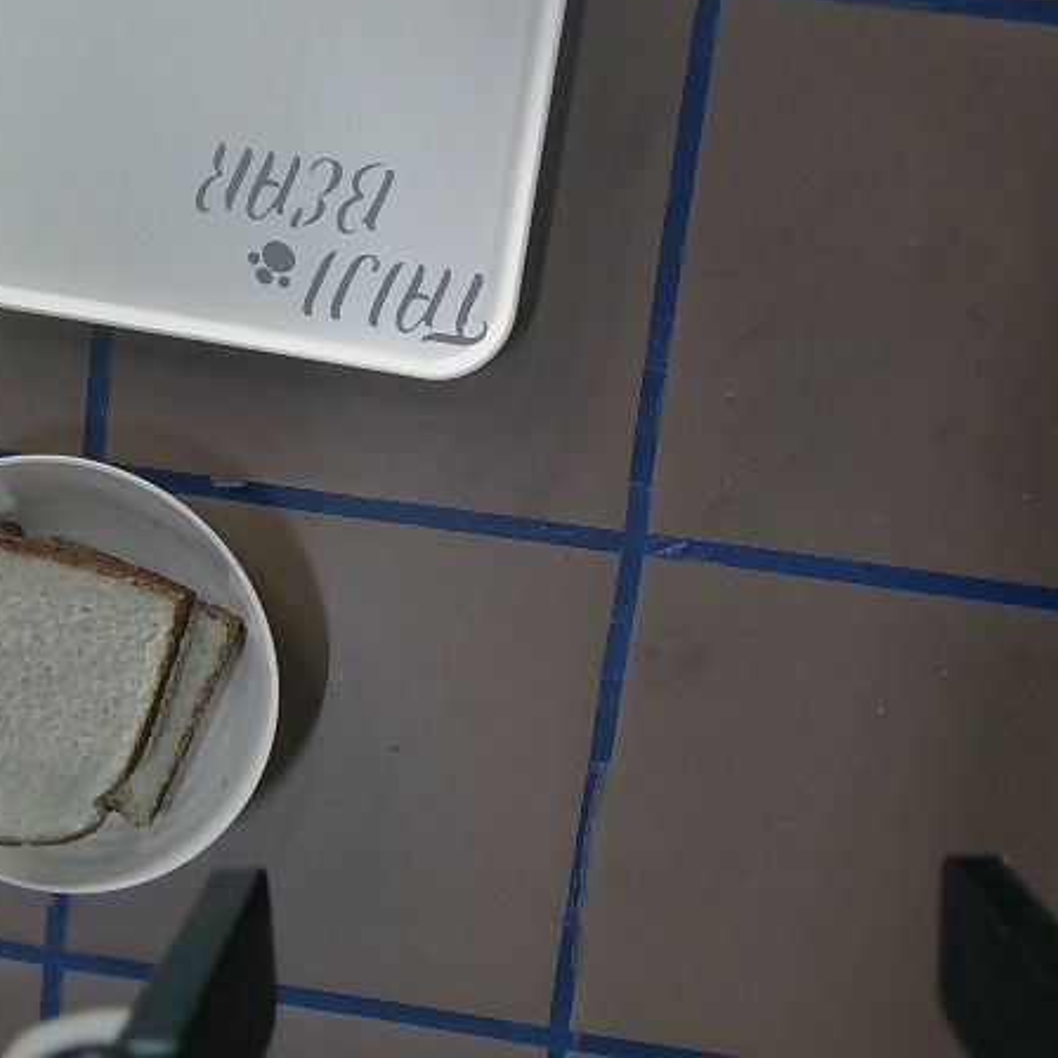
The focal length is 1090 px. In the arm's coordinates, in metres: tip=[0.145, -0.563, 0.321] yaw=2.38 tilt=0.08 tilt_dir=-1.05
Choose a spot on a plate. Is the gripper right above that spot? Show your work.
Plate: pixel (69, 497)
Spot straight below the gripper: (603, 570)
Error right in the image ≈ -0.236 m
Error up in the image ≈ 0.037 m
Image right, in the arm's axes = (cos(yaw), sin(yaw)) = (cos(2.38), sin(2.38)) = (-0.724, 0.690)
Image up, in the arm's axes = (-sin(yaw), cos(yaw)) = (-0.690, -0.724)
Move = error right × image right + error up × image up = -0.236 × (-0.724, 0.690) + 0.037 × (-0.690, -0.724) = (0.145, -0.190) m
Target = tip + move = (0.145, -0.563) + (0.145, -0.190) = (0.290, -0.753) m
Distance to move = √(0.145² + (-0.190)²) = 0.239 m
Lined up (within 0.02 m)? 0.239 ≥ 0.02, so no
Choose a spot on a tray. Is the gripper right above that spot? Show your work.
Tray: pixel (237, 135)
Spot straight below the gripper: (603, 570)
Error right in the image ≈ -0.154 m
Error up in the image ≈ 0.192 m
Image right, in the arm's axes = (cos(yaw), sin(yaw)) = (cos(2.38), sin(2.38)) = (-0.724, 0.690)
Image up, in the arm's axes = (-sin(yaw), cos(yaw)) = (-0.690, -0.724)
Move = error right × image right + error up × image up = -0.154 × (-0.724, 0.690) + 0.192 × (-0.690, -0.724) = (-0.021, -0.245) m
Target = tip + move = (0.145, -0.563) + (-0.021, -0.245) = (0.124, -0.808) m
Distance to move = √((-0.021)² + (-0.245)²) = 0.246 m
Lined up (within 0.02 m)? 0.246 ≥ 0.02, so no
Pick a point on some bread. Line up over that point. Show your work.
Bread: pixel (43, 638)
Spot straight below the gripper: (603, 570)
Error right in the image ≈ -0.239 m
Error up in the image ≈ -0.022 m
Image right, in the arm's axes = (cos(yaw), sin(yaw)) = (cos(2.38), sin(2.38)) = (-0.724, 0.690)
Image up, in the arm's axes = (-sin(yaw), cos(yaw)) = (-0.690, -0.724)
Move = error right × image right + error up × image up = -0.239 × (-0.724, 0.690) + (-0.022) × (-0.690, -0.724) = (0.188, -0.149) m
Target = tip + move = (0.145, -0.563) + (0.188, -0.149) = (0.333, -0.712) m
Distance to move = √(0.188² + (-0.149)²) = 0.240 m
Lined up to begin with (within 0.02 m)? 0.240 ≥ 0.02, so no
